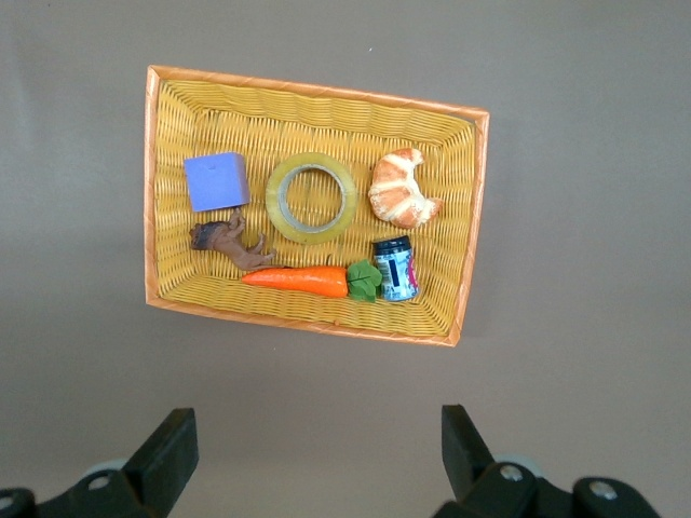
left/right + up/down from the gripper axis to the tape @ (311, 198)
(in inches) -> 1.3 in to the left, 3.8 in up.
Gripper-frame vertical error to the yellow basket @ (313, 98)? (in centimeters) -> 20.5 cm up.
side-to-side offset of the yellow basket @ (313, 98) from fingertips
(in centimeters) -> 2.5 cm to the left.
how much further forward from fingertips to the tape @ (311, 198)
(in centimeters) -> 39.4 cm.
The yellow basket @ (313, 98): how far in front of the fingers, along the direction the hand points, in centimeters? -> 33.1 cm.
